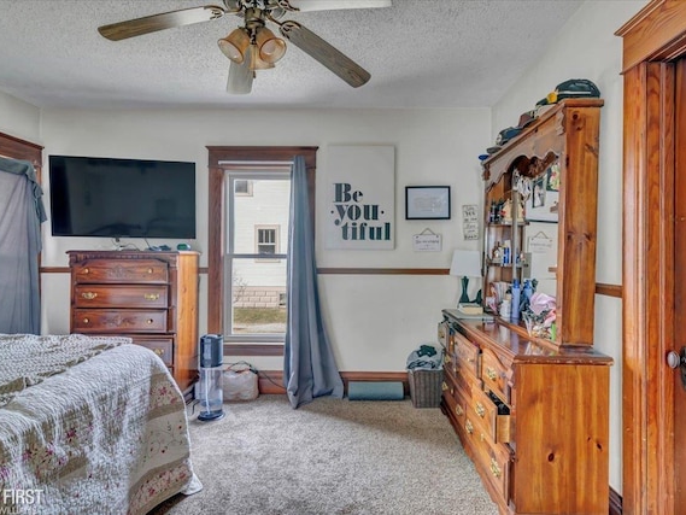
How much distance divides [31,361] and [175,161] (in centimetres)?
225

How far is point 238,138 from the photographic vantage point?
347 centimetres

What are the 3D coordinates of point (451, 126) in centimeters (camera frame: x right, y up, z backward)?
(97, 117, -337)

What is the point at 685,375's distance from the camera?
4.59 ft

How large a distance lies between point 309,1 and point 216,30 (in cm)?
100

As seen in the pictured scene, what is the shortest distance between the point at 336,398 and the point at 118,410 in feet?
6.52

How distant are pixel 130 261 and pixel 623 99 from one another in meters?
3.24

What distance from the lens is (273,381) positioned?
345cm

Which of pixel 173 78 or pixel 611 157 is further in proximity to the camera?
pixel 173 78

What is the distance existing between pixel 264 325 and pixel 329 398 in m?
0.91

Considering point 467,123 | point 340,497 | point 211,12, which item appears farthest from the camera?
point 467,123

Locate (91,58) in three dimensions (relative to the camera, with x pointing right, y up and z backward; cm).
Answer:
(-167, 132, -258)

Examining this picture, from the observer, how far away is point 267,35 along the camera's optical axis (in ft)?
5.09

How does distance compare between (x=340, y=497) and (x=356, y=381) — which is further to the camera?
(x=356, y=381)

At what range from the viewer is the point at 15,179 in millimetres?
3175

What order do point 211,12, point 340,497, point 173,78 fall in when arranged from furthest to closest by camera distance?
point 173,78 → point 340,497 → point 211,12

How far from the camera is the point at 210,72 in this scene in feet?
8.99

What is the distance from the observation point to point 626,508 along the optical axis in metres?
1.55

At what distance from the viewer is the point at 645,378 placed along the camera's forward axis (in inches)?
57.9

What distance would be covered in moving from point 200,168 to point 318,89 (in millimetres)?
1304

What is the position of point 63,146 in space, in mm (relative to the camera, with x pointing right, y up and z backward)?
(-2512, 997, -3501)

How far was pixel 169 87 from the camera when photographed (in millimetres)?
2995

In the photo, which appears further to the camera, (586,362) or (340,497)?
(340,497)
